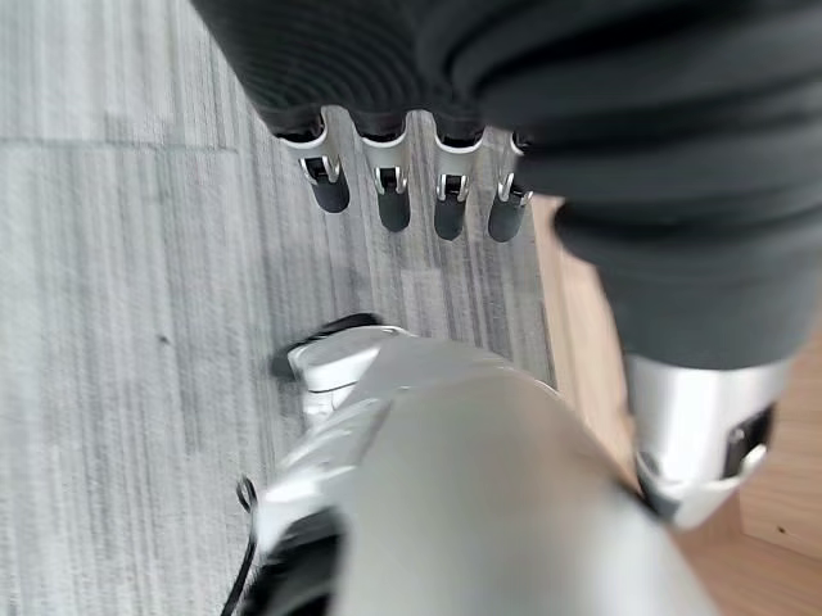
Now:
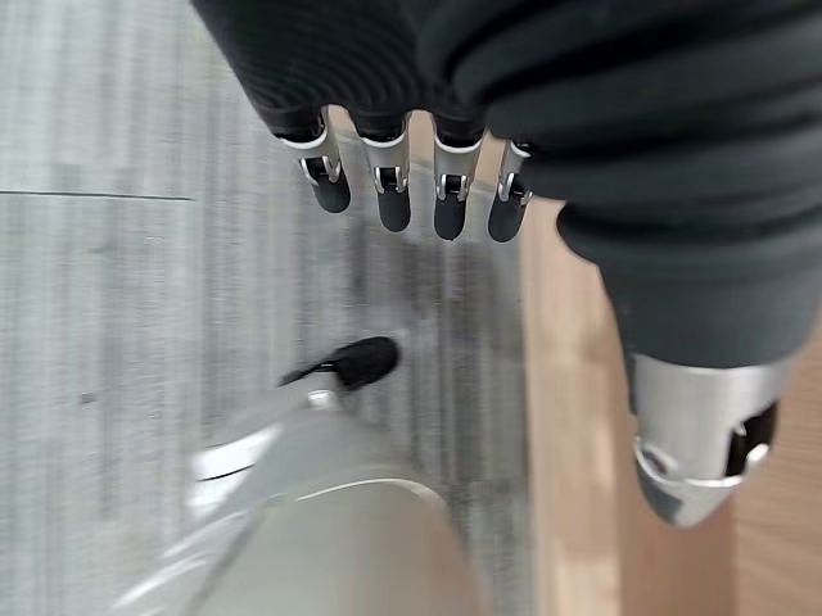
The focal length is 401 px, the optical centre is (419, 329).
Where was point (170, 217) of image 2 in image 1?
[218, 167]
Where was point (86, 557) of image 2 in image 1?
[179, 486]
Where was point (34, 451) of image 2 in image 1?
[117, 392]
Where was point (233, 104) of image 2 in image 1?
hidden
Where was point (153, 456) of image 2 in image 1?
[231, 389]
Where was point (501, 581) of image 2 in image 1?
hidden
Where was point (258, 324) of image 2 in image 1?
[311, 263]
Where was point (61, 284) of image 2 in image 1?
[122, 233]
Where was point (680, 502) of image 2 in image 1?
on the gripper
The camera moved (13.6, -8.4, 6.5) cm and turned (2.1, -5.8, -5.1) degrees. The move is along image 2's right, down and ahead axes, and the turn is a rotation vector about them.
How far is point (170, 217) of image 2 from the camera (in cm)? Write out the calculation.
In image 1: (218, 167)
Lens distortion: small
Corrected for the turn = (218, 167) rotated by (-2.1, 5.8, 5.1) degrees = (282, 176)
Parallax in x = 282 − 170 = 112 px
Pixels from centre = 282 − 419 = -137 px
Depth = (focal length × move right − pixels from centre × move ahead) ÷ parallax = (401 × 13.6 − (-137) × 6.5) ÷ 112 = (5453.6 − (-890.5)) ÷ 112 = 6344.1 ÷ 112 = 56.6 cm
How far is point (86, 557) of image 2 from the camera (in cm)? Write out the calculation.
In image 1: (179, 486)
Lens distortion: small
Corrected for the turn = (179, 486) rotated by (-2.1, 5.8, 5.1) degrees = (216, 475)
Parallax in x = 216 − 86 = 130 px
Pixels from centre = 216 − 419 = -203 px
Depth = (focal length × move right − pixels from centre × move ahead) ÷ parallax = (401 × 13.6 − (-203) × 6.5) ÷ 130 = (5453.6 − (-1319.5)) ÷ 130 = 6773.1 ÷ 130 = 52.1 cm
